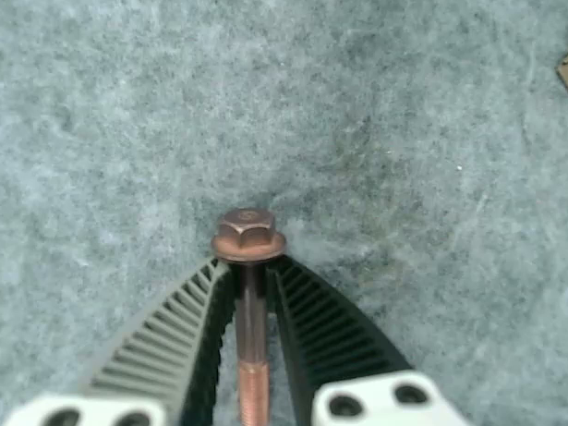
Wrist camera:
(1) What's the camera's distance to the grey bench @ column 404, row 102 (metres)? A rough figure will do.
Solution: 0.15 meters
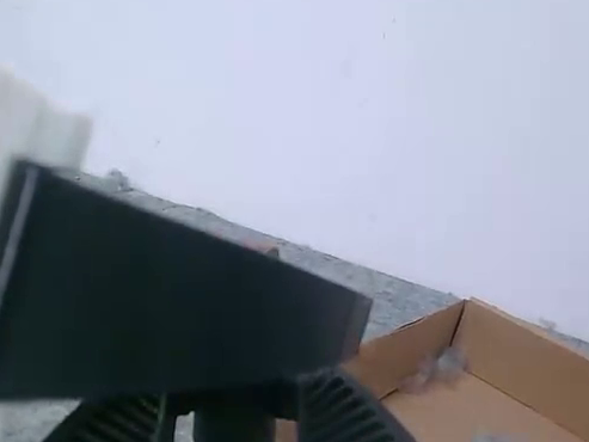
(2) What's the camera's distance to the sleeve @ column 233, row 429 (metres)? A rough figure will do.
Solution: 0.12 meters
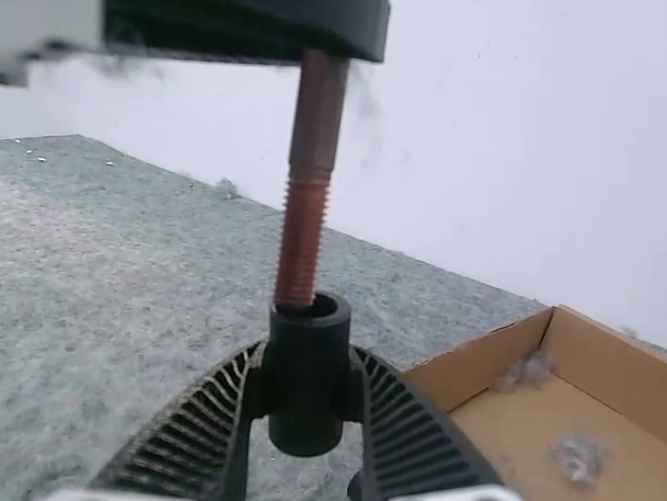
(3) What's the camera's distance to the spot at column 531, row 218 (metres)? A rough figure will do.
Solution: 0.35 meters
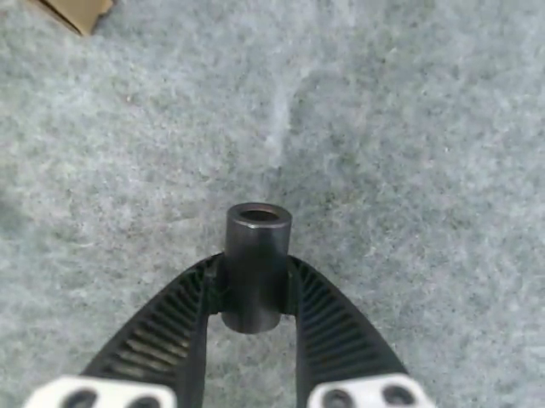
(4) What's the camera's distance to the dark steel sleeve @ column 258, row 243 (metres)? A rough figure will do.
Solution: 0.11 meters
